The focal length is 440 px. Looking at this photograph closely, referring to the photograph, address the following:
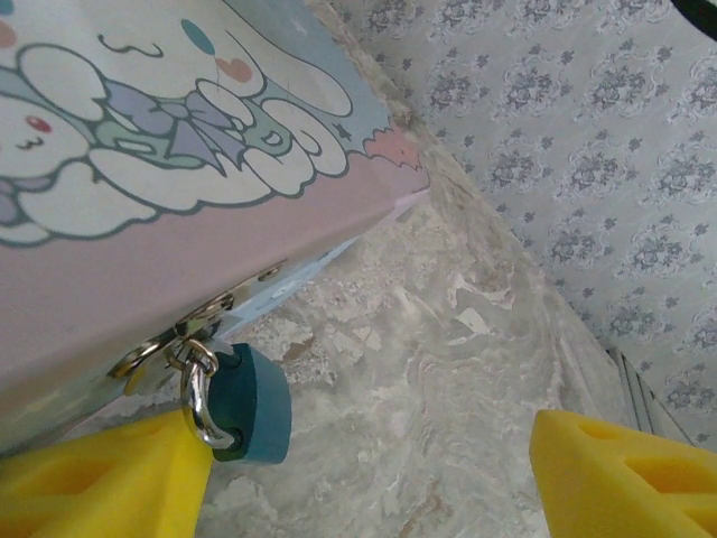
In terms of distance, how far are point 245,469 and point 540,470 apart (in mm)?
78

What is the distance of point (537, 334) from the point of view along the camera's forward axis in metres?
0.355

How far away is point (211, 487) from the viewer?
113 mm

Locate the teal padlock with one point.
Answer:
[252, 404]

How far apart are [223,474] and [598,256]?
50.7cm

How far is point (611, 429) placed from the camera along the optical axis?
7.9 cm

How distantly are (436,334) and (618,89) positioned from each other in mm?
378

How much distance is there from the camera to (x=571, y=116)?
47.3 centimetres

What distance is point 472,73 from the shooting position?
49.4 centimetres

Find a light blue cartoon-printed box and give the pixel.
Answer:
(168,224)

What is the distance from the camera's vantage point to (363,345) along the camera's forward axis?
0.622 ft

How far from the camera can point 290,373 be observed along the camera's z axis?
153 millimetres

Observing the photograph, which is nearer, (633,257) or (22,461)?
(22,461)

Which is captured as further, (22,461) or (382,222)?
(382,222)

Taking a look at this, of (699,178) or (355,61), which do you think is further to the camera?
(699,178)

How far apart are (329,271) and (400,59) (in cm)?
40.6

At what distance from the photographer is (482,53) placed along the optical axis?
0.484 m

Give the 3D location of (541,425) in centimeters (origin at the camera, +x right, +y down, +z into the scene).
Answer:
(3.6, 3.1, 8.8)

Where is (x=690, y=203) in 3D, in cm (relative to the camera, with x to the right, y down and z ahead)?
(34.5, -7.0, 45.9)
